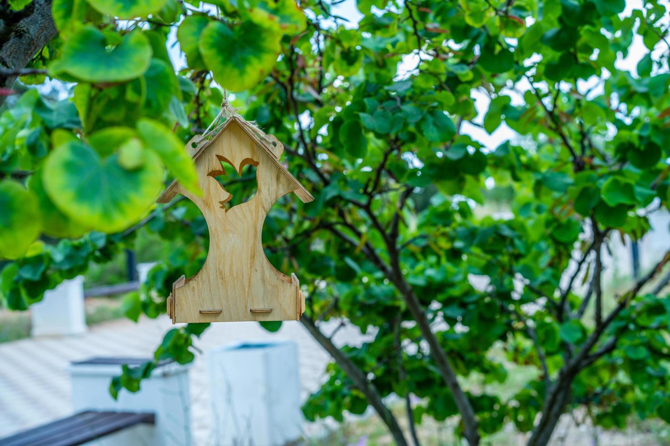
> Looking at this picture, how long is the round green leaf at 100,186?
Approx. 8 cm.
